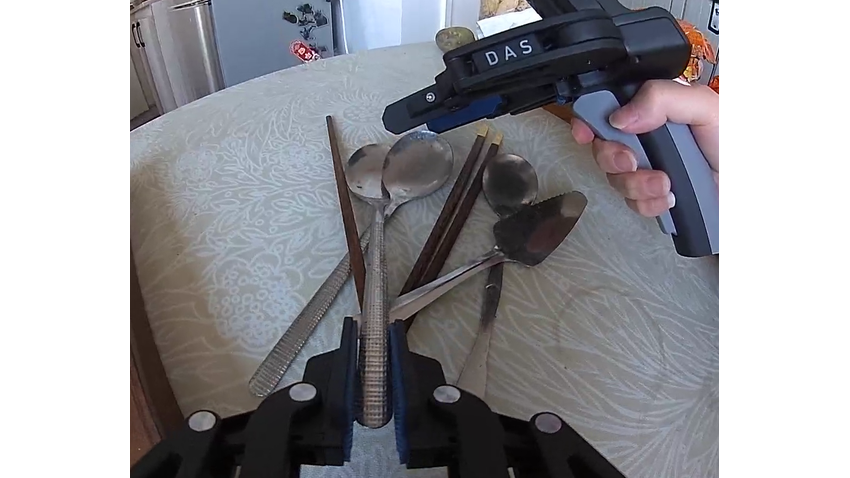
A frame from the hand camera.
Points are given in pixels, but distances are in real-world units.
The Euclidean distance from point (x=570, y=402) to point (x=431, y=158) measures 16.0 cm.
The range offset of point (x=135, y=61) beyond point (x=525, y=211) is 94.0 cm.
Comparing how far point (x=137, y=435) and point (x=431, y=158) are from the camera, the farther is point (x=431, y=158).
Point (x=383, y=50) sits 45.0 cm from the camera.
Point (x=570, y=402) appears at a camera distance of 13.3 cm.
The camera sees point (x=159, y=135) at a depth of 25.9 cm.
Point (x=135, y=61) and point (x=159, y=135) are 181.8 cm apart.
